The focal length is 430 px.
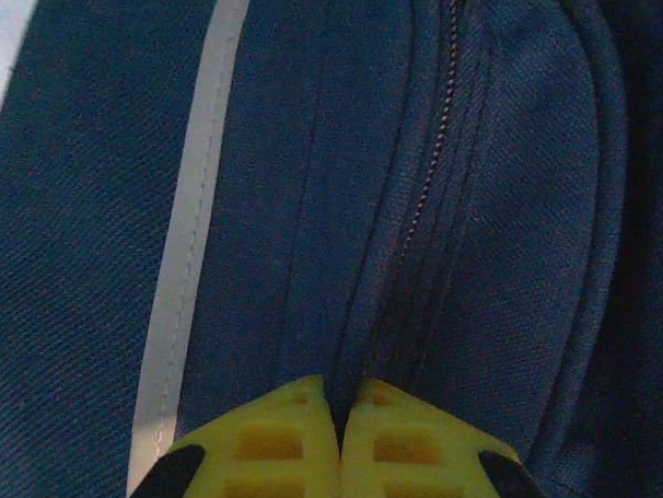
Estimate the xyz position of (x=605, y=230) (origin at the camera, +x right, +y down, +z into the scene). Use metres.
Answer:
(0.063, -0.004, 0.097)

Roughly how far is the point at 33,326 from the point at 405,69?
0.344 ft

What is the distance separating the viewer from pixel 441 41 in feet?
0.285

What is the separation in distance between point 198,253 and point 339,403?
0.173 feet

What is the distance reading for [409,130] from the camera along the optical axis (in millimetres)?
83

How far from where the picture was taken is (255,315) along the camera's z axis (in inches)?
4.11

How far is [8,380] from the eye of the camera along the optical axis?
0.101 metres

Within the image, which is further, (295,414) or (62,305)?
(62,305)

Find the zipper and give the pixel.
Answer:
(428, 182)

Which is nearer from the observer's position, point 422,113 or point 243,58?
point 422,113

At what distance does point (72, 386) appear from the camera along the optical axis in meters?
0.101

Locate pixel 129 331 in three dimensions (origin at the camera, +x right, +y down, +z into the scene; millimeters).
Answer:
(-49, 20, 103)

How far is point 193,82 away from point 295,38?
29mm

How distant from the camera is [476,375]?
95 mm

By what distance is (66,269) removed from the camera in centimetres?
10.6

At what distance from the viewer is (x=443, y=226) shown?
9.2cm

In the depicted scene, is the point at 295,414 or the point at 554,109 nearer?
the point at 295,414
